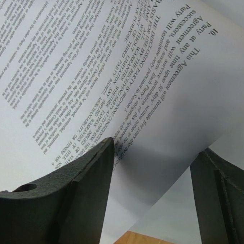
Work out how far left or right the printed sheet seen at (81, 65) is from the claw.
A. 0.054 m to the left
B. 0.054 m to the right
A.
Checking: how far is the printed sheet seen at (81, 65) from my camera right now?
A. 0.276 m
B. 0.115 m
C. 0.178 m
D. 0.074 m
C.
